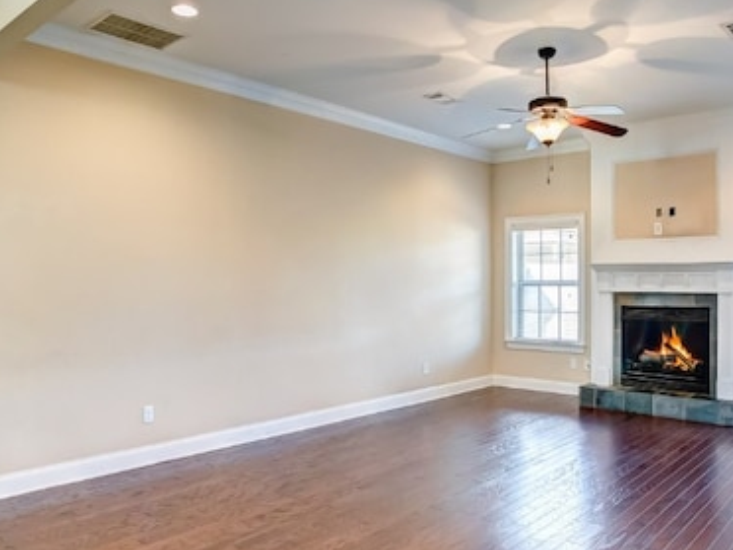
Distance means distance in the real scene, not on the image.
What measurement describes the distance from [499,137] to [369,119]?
1782 mm

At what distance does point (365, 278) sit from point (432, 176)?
1.69m

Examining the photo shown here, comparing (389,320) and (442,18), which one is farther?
(389,320)

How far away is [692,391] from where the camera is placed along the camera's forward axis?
6507 millimetres

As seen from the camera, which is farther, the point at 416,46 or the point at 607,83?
the point at 607,83

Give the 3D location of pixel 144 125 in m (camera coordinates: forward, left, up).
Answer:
(4.87, 1.68, 1.14)

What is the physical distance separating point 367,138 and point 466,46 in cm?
224

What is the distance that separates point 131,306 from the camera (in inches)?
188

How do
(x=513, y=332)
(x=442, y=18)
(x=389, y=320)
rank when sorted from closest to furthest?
(x=442, y=18)
(x=389, y=320)
(x=513, y=332)

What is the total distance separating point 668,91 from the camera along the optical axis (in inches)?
221

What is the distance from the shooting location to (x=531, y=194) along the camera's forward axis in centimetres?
802

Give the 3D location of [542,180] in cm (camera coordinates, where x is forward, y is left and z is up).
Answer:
(790, -224, 120)

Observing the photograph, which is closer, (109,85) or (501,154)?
(109,85)

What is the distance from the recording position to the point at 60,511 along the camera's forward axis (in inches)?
152

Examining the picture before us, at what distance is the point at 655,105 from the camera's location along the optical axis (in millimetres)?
6082

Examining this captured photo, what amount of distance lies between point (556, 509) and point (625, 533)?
1.49 ft

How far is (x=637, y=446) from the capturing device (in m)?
5.20

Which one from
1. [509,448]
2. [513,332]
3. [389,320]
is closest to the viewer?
[509,448]

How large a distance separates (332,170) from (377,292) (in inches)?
54.2

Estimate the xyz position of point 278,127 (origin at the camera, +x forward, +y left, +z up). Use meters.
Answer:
(5.81, 0.79, 1.35)

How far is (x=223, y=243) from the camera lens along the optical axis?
17.6ft

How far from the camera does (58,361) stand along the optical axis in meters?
4.40

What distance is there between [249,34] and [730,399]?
5600mm
